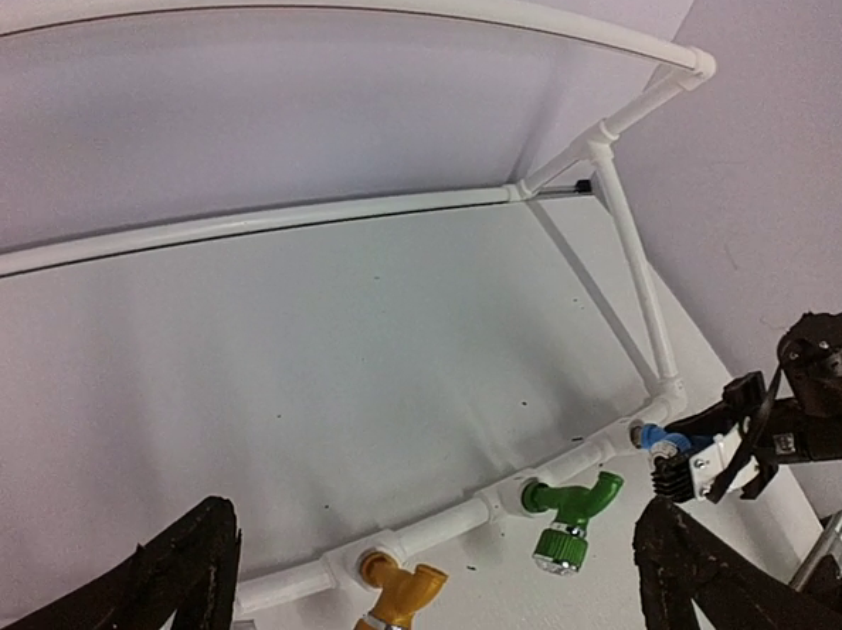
Filling the blank in 'the green faucet @ (562, 545) is to the ___ of the yellow faucet @ (407, 593)', which word makes it false, right or left?
=> left
If objects are stored in an array ordered by image column, with index 0 at the left, which gets index 0: the yellow faucet @ (407, 593) or the green faucet @ (562, 545)?
=> the yellow faucet
